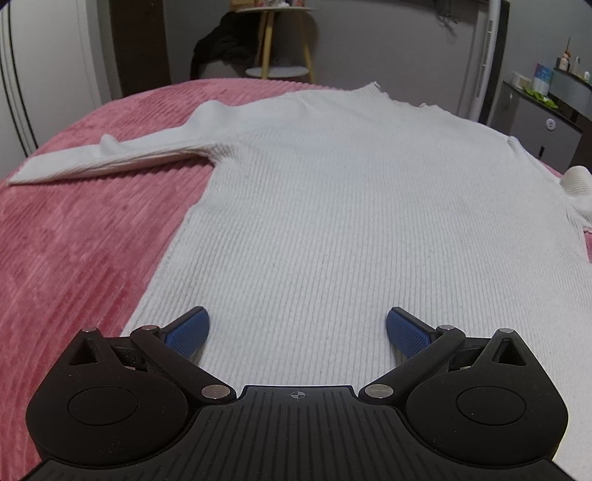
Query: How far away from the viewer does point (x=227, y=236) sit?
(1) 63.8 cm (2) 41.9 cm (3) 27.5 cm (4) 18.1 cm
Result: (4)
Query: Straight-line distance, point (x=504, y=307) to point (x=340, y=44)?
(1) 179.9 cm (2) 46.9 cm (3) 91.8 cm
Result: (1)
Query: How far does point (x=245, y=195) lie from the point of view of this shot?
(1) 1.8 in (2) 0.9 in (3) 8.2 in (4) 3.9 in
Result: (3)
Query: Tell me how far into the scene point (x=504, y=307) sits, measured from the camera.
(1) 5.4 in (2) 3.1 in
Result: (1)
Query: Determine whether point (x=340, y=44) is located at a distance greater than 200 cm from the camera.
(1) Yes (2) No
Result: (2)
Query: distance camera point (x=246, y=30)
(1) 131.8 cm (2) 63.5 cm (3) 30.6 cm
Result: (1)
